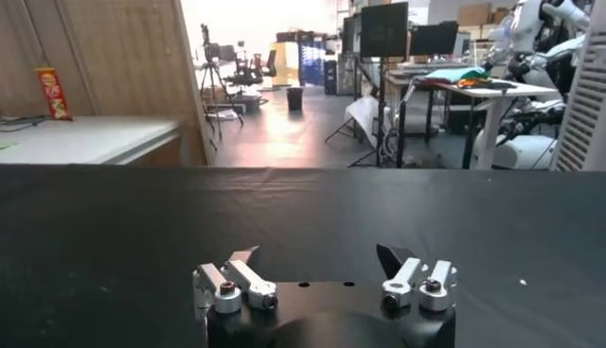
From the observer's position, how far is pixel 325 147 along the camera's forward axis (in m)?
3.394

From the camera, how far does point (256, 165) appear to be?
9.831ft

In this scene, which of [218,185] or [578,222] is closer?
[578,222]

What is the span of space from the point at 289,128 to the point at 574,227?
12.668ft

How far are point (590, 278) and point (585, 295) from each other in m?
0.032

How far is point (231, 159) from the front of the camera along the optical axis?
319.5 cm

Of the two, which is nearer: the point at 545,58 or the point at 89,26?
the point at 89,26

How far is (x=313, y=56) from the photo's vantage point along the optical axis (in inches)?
241.47

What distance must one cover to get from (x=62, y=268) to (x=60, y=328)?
11.6 centimetres

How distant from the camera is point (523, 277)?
0.341 m

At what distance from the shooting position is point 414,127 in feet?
11.704

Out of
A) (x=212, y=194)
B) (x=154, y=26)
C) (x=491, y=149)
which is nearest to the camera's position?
(x=212, y=194)

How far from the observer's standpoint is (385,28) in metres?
2.029

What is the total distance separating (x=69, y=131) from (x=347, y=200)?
3.614ft

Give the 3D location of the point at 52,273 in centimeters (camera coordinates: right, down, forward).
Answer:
(-32.0, 12.0, 39.1)

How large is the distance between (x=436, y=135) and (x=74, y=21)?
328.0 centimetres

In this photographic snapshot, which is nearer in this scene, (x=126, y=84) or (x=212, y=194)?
(x=212, y=194)

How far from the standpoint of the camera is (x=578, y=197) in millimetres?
488

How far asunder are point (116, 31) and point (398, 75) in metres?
1.908

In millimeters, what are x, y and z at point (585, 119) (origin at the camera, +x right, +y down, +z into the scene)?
(957, -204, 1053)

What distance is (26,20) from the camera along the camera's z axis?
1.368 meters

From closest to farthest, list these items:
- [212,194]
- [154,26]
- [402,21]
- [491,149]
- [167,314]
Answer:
[167,314], [212,194], [154,26], [491,149], [402,21]

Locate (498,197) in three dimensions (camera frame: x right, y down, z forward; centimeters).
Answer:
(31.4, 2.9, 50.2)
